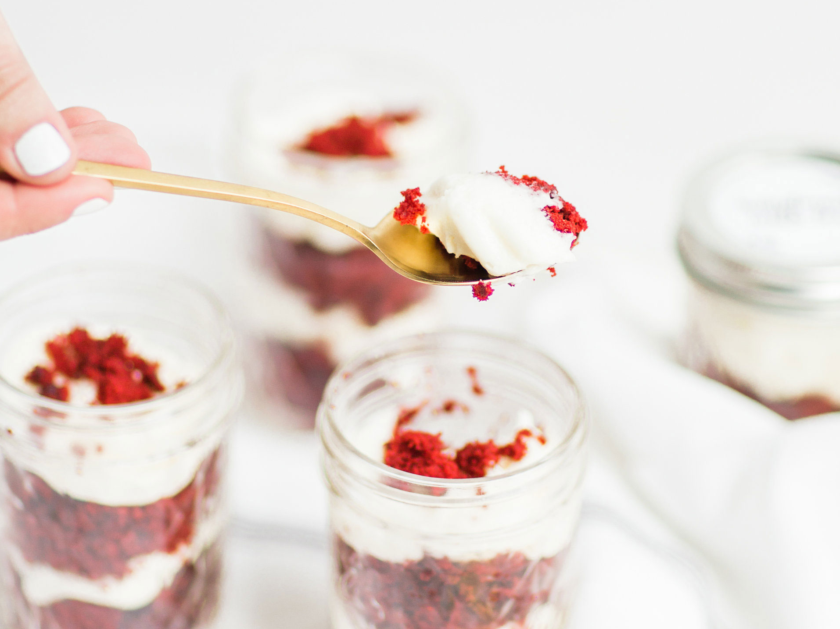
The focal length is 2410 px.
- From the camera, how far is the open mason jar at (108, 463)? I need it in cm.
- I'd estimate 59.6 cm.
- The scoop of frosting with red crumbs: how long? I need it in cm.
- I'd put the scoop of frosting with red crumbs at 4.3 cm.
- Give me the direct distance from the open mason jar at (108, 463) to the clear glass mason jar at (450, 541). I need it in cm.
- Around 8.8 cm.
